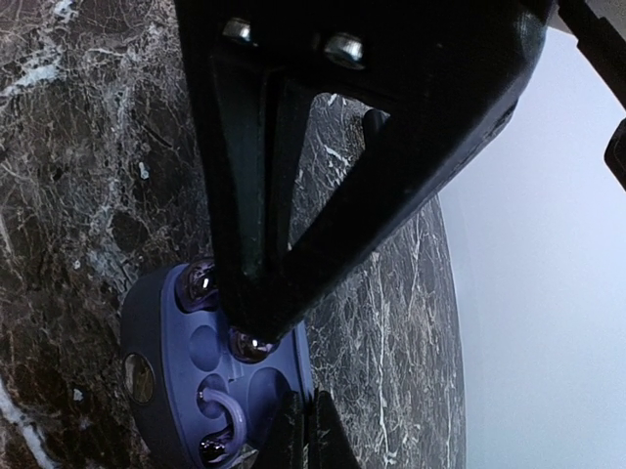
range to the spot at 210,317:
3.5 in
the spot at 547,133 camera distance:
19.7 in
greater camera distance (the spot at 62,238, the spot at 570,205):
The spot at 570,205
the spot at 264,234 depth:
3.0 in
the spot at 120,17 distance from lens:
5.1 in
depth to the spot at 528,233:
20.6 in
